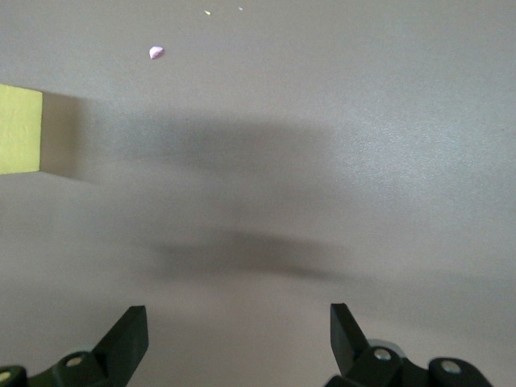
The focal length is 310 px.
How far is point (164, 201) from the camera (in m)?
0.240
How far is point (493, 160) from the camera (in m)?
0.198
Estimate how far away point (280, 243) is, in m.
0.229
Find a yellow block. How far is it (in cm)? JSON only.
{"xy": [20, 104], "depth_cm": 22.7}
